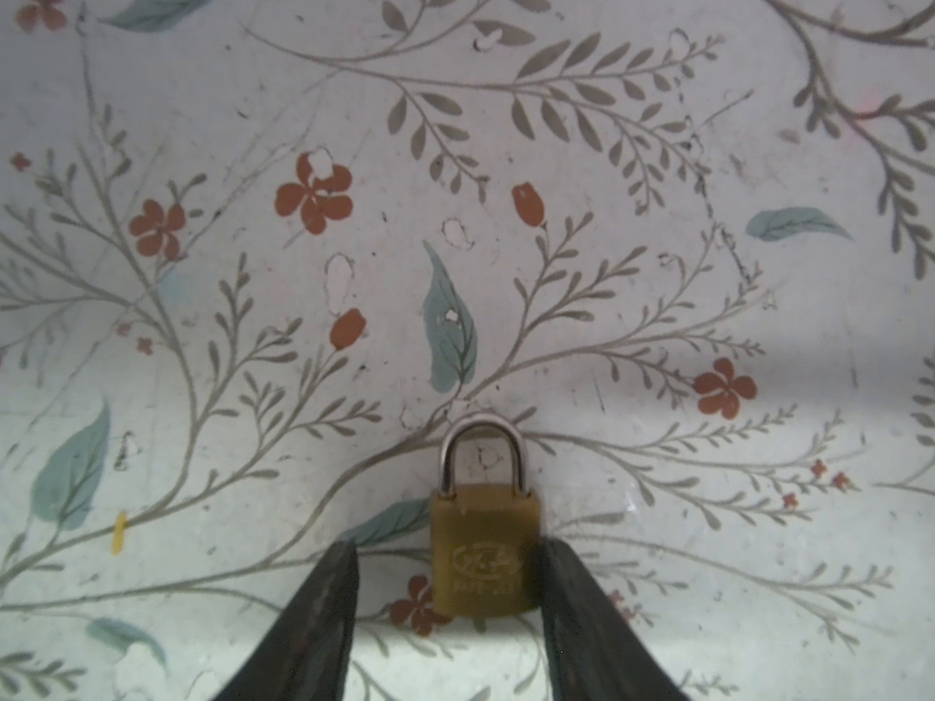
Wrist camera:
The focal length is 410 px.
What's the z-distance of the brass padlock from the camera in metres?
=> About 0.090 meters from the camera.
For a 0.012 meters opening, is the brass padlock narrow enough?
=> no
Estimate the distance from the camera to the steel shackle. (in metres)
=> I'd say 0.098 meters.
